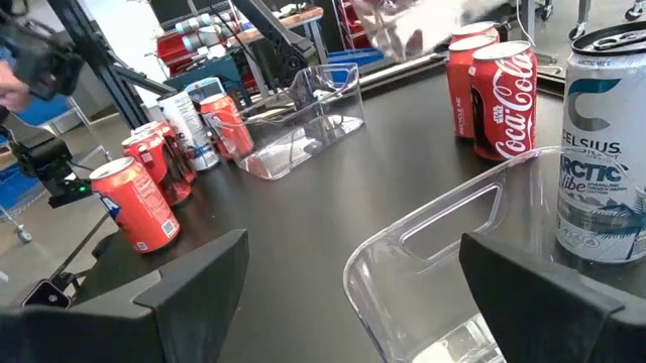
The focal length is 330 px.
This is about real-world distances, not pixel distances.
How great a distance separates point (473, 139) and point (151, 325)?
41.3 centimetres

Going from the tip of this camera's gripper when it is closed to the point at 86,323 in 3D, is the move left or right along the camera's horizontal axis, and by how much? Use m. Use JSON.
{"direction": "left", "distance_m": 0.042}

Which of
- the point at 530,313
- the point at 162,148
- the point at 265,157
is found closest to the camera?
the point at 530,313

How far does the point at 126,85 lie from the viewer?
2.123 ft

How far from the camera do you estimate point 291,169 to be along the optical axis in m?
0.533

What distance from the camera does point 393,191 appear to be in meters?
0.392

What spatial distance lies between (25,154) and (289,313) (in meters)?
0.680

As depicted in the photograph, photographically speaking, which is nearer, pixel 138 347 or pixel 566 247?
pixel 138 347

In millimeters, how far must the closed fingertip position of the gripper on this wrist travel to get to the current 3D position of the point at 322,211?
291

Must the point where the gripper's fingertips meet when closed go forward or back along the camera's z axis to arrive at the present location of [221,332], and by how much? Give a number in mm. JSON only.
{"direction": "back", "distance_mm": 26}

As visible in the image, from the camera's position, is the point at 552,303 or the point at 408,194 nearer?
the point at 552,303

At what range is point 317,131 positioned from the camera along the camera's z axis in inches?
22.99

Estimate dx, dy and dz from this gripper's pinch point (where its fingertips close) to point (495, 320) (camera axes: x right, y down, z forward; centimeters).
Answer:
(3.5, 1.8, -2.4)

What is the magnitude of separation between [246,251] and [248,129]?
0.552m

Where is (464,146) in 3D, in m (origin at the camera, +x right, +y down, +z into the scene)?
(0.191, -0.050, 0.433)

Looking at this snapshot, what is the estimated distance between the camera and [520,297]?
0.076 meters

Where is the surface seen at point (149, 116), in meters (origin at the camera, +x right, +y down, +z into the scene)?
(-0.377, -0.145, 0.682)

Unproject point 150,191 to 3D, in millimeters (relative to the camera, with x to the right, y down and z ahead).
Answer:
(-225, 10, 410)

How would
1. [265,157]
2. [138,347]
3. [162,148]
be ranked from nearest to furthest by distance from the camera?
1. [138,347]
2. [162,148]
3. [265,157]

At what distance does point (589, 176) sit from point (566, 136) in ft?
0.100

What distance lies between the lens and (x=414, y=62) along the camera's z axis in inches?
30.52

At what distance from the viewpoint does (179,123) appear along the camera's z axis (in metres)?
0.589

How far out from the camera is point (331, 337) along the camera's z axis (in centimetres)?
24.7

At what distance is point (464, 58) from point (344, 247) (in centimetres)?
26.9

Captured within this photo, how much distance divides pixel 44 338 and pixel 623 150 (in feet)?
0.866

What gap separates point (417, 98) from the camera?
2.115ft
